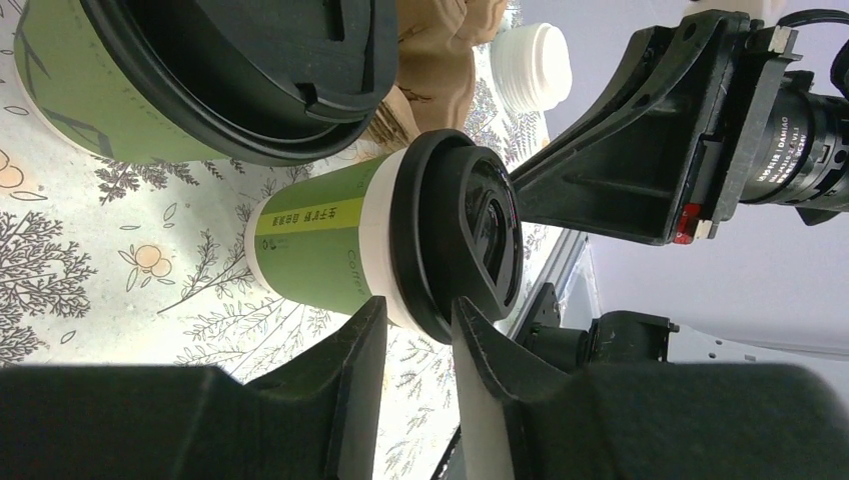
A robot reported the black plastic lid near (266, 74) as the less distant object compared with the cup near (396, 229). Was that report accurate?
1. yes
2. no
1
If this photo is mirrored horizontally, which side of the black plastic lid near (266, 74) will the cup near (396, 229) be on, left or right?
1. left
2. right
1
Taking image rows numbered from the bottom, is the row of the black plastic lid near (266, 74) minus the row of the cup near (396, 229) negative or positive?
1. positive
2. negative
1
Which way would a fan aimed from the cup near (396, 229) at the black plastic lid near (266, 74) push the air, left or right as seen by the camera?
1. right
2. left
2
